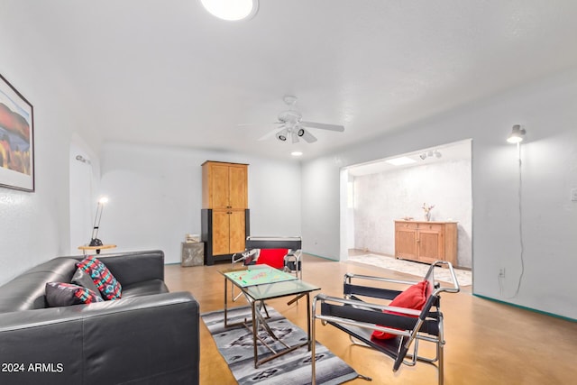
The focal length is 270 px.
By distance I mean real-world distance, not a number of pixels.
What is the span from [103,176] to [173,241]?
1898 mm

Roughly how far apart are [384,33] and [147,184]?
5333 mm

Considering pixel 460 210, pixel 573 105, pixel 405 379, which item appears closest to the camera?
pixel 405 379

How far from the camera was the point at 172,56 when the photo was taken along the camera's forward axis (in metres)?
2.43

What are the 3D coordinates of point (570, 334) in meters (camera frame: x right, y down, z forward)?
(2.60, 1.31, 2.48)

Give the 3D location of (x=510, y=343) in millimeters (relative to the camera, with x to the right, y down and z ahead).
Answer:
(1938, 1321, 2344)

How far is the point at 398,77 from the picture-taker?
2840 millimetres

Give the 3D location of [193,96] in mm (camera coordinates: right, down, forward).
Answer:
(-1169, -1174, 3303)

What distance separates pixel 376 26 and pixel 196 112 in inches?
105

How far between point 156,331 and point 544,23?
3.29 metres

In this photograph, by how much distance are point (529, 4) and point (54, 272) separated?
3740 millimetres

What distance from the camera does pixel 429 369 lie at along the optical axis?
1.99 metres

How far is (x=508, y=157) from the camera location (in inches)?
129

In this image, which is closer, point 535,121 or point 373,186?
point 535,121

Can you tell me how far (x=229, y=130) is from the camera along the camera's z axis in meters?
4.68

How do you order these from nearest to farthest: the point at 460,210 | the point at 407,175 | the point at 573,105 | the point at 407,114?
the point at 573,105 → the point at 407,114 → the point at 460,210 → the point at 407,175

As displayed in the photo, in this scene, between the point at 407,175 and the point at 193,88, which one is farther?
the point at 407,175

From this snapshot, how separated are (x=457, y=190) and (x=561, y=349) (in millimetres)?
4134

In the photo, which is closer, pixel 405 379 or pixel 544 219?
pixel 405 379

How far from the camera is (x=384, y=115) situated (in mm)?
3975

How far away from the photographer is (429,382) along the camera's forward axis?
1.84m

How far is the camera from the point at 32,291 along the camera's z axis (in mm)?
1435

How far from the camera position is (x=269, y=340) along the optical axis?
7.89ft
